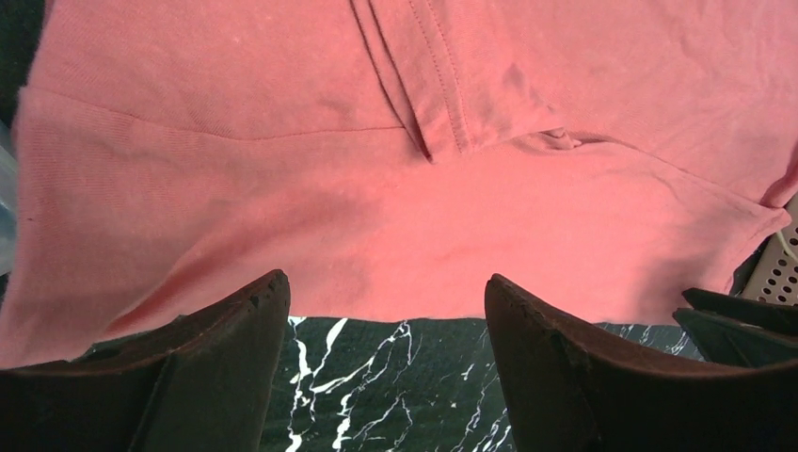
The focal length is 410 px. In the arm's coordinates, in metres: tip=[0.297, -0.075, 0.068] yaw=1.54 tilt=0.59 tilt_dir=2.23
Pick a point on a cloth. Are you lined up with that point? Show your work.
Cloth: pixel (391, 148)
Going straight down, the gripper lands at: (332, 215)
Offset right in the picture ≈ 0.031 m
Offset up in the picture ≈ 0.029 m
Picture right, in the arm's axes = (cos(yaw), sin(yaw)) = (cos(1.54), sin(1.54)) = (0.031, 1.000)
Picture up, in the arm's axes = (-sin(yaw), cos(yaw)) = (-1.000, 0.031)
Move = offset right × picture right + offset up × picture up = 0.031 × (0.031, 1.000) + 0.029 × (-1.000, 0.031) = (-0.028, 0.032) m
New position = tip + move = (0.297, -0.075) + (-0.028, 0.032) = (0.269, -0.043) m
Distance to move = √((-0.028)² + 0.032²) = 0.043 m
Lined up (within 0.02 m)? 0.043 ≥ 0.02, so no
